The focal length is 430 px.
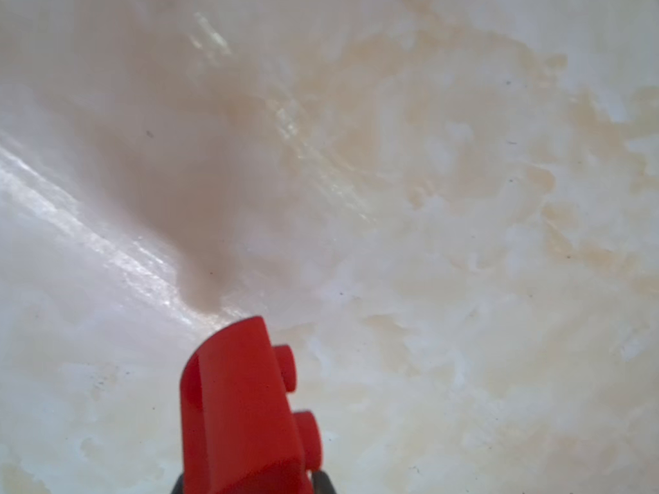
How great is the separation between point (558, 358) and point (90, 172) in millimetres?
204

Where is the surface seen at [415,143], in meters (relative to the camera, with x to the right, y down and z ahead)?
(0.024, -0.030, 0.139)

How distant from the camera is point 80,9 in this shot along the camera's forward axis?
3.61 inches

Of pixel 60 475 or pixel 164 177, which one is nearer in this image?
pixel 164 177

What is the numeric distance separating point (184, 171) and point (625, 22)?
0.137m

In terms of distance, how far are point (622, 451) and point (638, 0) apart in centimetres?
22.2

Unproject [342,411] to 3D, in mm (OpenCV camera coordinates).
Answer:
(4, 64, 183)

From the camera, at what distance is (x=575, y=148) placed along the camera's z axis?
16.2 centimetres

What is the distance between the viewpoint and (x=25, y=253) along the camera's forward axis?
0.110 m

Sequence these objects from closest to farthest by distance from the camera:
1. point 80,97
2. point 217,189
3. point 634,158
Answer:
point 80,97, point 217,189, point 634,158

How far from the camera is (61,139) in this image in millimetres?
101

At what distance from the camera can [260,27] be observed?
108 mm

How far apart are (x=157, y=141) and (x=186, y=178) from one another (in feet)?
0.042

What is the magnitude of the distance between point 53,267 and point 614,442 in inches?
11.34

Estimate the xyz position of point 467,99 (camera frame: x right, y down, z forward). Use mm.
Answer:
(39, -41, 139)

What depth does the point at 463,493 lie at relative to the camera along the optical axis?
24.1 cm

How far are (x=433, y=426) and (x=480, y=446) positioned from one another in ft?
0.112

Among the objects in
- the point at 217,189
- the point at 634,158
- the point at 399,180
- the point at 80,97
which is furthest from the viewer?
the point at 634,158

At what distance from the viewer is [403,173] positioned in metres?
0.142

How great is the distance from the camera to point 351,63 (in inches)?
4.78

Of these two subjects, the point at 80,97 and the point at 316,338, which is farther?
the point at 316,338

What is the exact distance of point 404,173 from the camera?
0.143 m

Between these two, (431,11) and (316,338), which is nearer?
(431,11)
